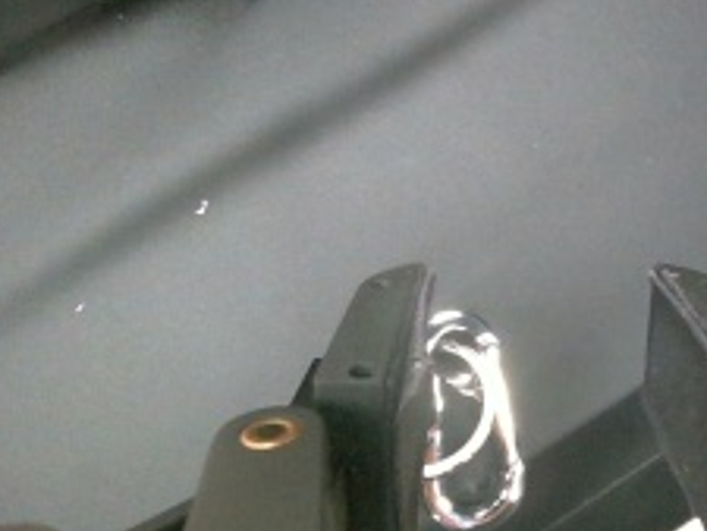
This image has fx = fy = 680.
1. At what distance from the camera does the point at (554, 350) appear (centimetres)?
14.8 cm
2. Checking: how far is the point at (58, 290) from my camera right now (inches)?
6.2 in
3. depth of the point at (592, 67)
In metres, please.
0.151 m
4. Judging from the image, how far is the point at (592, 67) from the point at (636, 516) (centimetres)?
10.0 cm
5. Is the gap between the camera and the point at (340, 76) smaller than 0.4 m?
Yes
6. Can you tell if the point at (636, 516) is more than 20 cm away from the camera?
No
